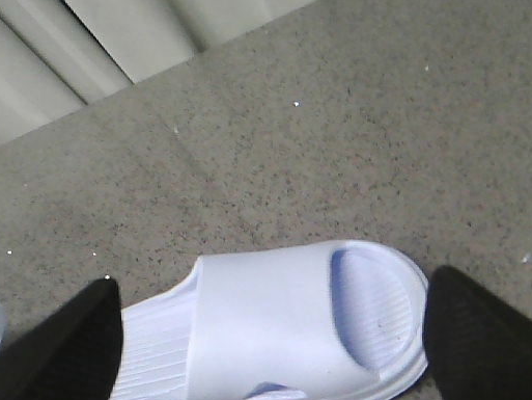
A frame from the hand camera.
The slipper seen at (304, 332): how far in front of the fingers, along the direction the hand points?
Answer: 11 centimetres
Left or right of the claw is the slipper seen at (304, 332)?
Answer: right
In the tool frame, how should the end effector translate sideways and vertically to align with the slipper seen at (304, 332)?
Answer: right: 2 centimetres, then down: 10 centimetres
